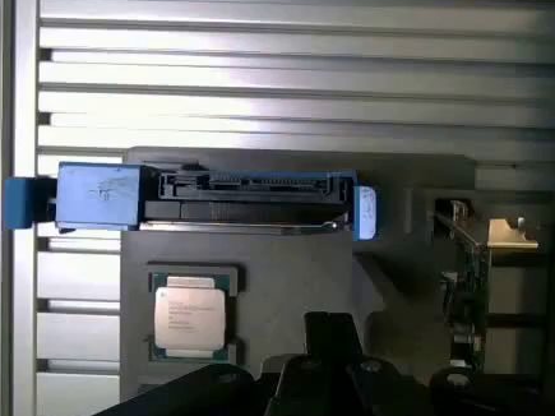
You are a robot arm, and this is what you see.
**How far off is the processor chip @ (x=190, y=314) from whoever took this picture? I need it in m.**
0.298 metres

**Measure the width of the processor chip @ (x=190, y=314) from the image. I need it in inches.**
1.6 inches

